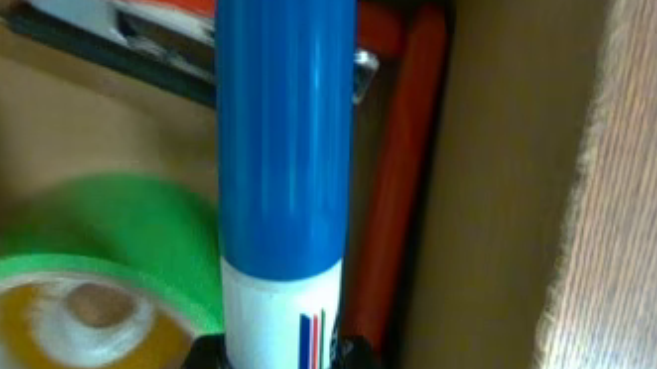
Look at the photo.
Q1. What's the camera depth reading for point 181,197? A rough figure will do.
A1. 0.19 meters

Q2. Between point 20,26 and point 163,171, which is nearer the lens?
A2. Point 20,26

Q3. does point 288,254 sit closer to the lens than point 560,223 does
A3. Yes

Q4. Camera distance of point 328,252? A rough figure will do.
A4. 0.08 meters

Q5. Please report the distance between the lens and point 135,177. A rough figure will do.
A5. 0.19 meters

